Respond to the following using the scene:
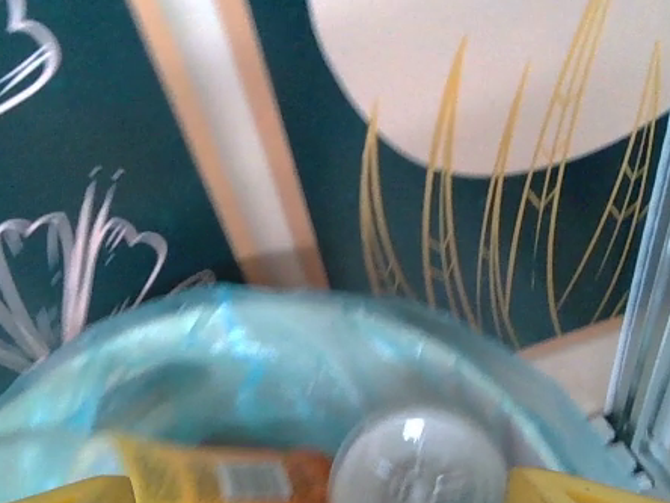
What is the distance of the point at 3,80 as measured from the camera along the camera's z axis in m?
0.232

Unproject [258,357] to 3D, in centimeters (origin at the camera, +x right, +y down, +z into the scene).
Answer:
(-3.5, 4.9, 27.2)

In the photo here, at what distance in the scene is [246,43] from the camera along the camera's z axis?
251 millimetres

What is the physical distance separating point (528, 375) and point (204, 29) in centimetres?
18.5

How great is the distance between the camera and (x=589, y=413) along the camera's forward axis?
532mm

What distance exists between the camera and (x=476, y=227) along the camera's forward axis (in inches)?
13.98

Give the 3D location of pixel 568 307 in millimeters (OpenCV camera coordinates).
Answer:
(165, 40, 429)

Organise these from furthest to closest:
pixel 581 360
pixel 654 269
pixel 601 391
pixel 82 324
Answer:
pixel 601 391 → pixel 581 360 → pixel 654 269 → pixel 82 324

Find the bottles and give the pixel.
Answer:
(414, 502)

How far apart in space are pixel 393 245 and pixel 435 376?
127mm

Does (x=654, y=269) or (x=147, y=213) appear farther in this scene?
(x=654, y=269)

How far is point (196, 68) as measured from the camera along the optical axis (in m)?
0.252

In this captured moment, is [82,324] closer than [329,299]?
No

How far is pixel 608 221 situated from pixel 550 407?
0.695 feet

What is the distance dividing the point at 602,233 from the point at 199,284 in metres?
0.255

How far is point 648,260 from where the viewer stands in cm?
40.9

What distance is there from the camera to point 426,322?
24.1cm

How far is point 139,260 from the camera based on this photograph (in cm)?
30.2
